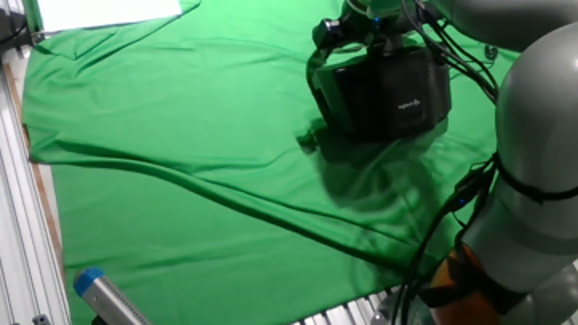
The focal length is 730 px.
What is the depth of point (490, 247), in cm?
90.6
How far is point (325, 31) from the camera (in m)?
1.239
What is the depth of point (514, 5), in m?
0.820
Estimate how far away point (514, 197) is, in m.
0.845
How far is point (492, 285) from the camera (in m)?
0.910
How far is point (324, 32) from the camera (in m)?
1.245
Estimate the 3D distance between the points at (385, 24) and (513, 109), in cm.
59.5
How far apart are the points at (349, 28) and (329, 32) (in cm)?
4.1
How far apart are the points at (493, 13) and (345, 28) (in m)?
0.430
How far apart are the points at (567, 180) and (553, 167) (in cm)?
2.9
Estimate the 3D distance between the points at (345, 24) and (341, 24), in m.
0.006
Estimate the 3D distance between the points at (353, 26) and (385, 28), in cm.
8.7
